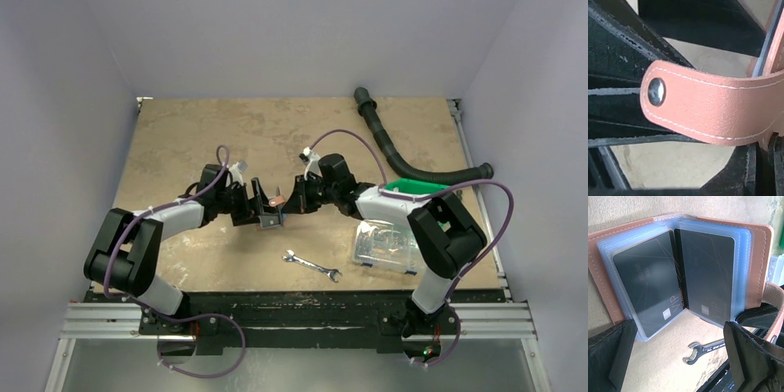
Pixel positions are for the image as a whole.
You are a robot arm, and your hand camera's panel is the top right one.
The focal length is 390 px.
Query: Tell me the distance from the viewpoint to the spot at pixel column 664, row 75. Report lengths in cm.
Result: 13.0
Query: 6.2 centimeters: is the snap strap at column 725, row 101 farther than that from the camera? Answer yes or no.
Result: yes
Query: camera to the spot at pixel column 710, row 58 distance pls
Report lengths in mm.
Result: 287
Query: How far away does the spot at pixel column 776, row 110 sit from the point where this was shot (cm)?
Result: 12.8
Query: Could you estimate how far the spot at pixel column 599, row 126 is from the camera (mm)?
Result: 166
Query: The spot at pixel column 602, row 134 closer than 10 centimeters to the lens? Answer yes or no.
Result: no
